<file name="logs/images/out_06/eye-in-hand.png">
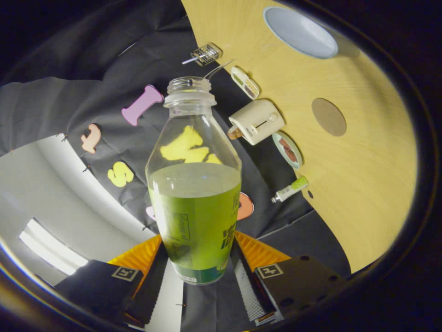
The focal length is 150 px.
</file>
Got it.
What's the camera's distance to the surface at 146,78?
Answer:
627 millimeters
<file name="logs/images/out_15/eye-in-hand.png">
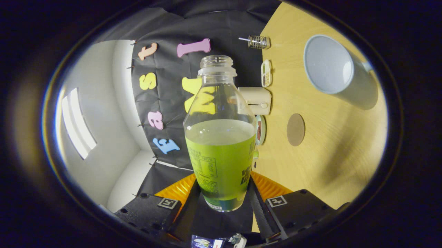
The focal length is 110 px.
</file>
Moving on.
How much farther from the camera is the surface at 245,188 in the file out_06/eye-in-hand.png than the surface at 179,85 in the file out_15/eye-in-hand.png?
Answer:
144 millimeters
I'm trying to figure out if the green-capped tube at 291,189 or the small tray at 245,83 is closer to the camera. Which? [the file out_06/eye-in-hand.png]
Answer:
The small tray
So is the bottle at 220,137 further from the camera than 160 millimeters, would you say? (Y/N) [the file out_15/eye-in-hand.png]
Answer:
N
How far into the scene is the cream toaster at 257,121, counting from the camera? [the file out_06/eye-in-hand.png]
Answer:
540 millimeters
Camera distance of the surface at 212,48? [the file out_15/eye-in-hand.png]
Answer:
606 millimeters
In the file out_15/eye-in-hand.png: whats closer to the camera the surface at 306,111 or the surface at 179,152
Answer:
The surface at 306,111
